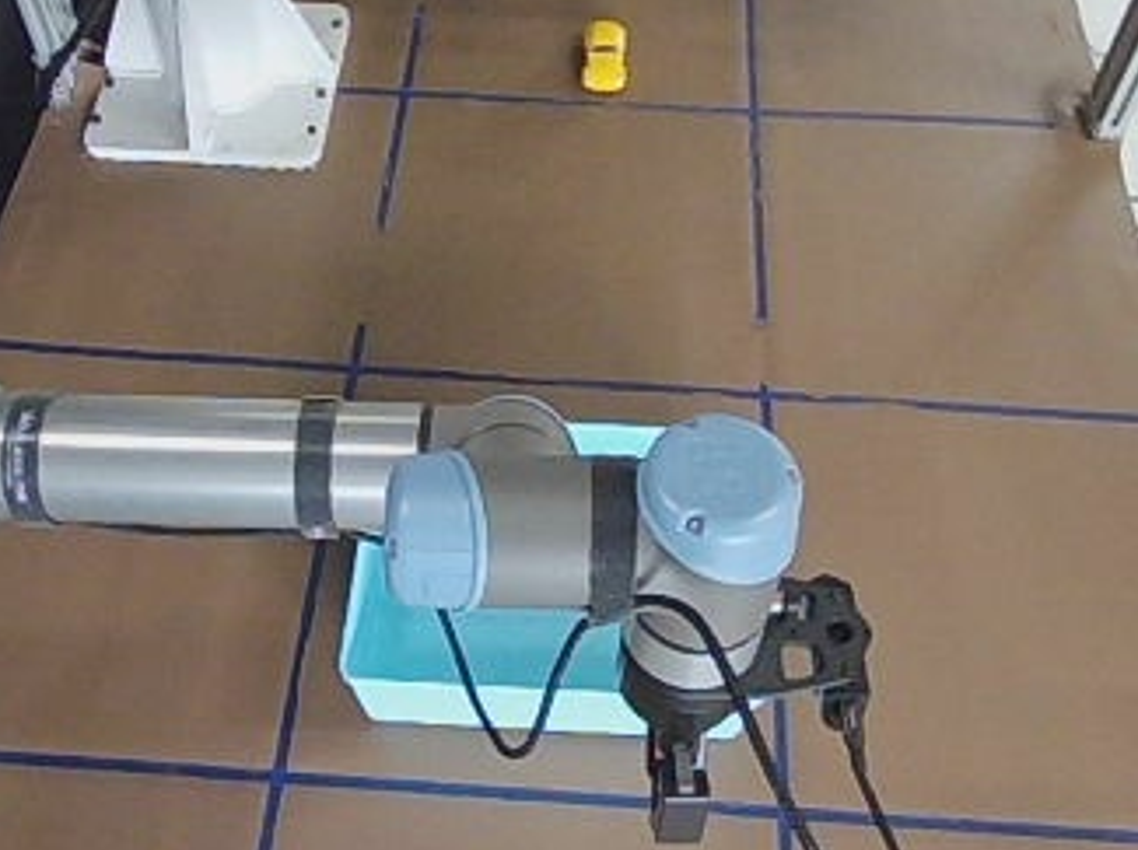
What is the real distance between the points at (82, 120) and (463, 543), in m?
1.046
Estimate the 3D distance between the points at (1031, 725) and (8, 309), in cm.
102.6
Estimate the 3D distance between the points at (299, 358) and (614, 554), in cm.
72.7
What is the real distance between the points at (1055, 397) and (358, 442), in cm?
79.2
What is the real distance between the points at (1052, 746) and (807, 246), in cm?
55.6
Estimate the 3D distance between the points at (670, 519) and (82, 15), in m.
1.114
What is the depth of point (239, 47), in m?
1.392
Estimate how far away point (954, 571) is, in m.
1.131
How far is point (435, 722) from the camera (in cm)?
104.3
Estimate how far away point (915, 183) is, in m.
1.405
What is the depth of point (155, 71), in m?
1.462
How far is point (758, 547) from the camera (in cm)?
57.4
